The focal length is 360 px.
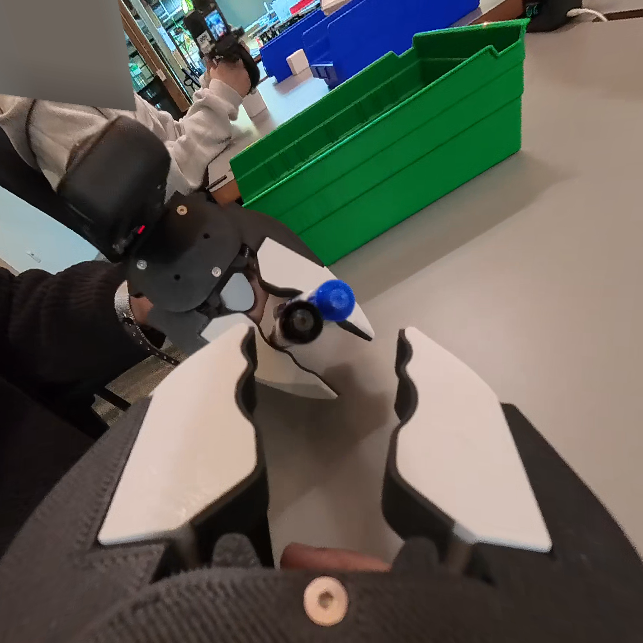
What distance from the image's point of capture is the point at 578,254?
0.250 meters

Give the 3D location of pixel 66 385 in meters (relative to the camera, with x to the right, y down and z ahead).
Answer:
(-0.264, 0.069, 0.380)

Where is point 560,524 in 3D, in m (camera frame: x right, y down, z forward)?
(0.043, 0.037, 0.061)

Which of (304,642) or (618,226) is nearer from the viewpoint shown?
(304,642)

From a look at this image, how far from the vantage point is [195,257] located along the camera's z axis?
0.223 metres

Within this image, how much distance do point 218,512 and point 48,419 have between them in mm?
333

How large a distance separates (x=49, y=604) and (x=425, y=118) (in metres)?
0.373

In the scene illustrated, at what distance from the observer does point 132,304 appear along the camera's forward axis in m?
0.292

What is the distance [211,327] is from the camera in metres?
0.222

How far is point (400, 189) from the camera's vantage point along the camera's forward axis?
1.190ft

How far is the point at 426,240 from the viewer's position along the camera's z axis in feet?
1.137

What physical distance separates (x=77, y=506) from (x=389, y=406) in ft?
0.639

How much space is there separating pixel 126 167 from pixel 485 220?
0.285m

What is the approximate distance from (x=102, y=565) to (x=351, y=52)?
0.804 metres

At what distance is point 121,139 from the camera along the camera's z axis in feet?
0.475

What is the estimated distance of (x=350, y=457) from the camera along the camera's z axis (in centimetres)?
22.2

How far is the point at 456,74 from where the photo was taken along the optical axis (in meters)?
0.313

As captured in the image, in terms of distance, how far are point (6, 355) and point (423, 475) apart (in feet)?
1.413

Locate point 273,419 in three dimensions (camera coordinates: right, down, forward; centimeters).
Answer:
(-3.7, 7.7, 27.7)
